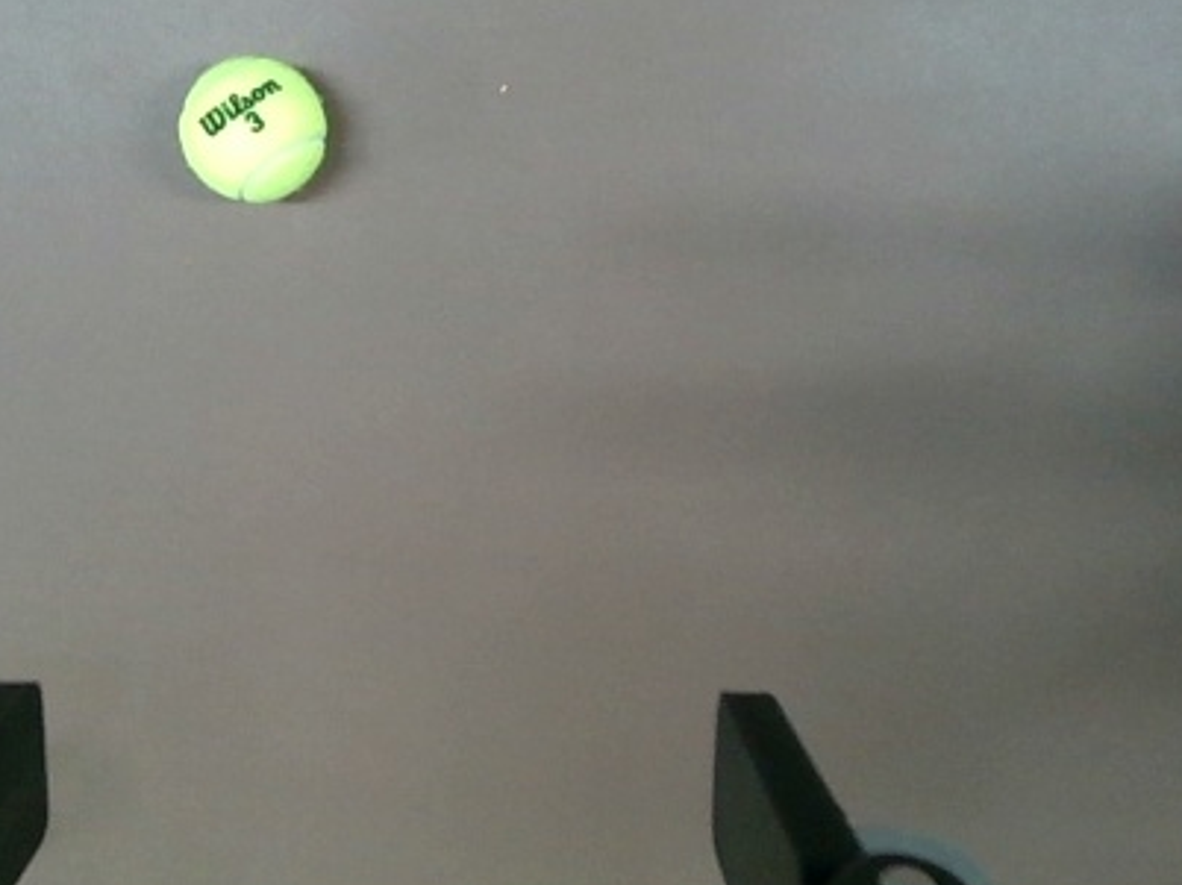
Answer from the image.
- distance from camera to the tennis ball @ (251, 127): 519 mm
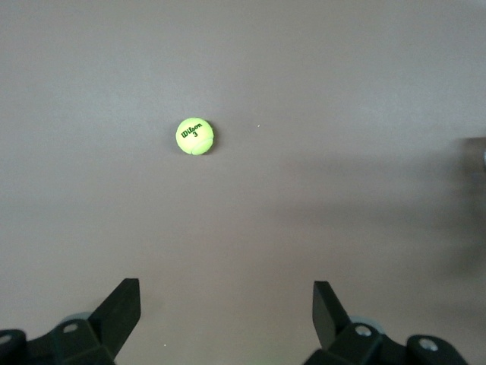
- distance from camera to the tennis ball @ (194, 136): 526 mm
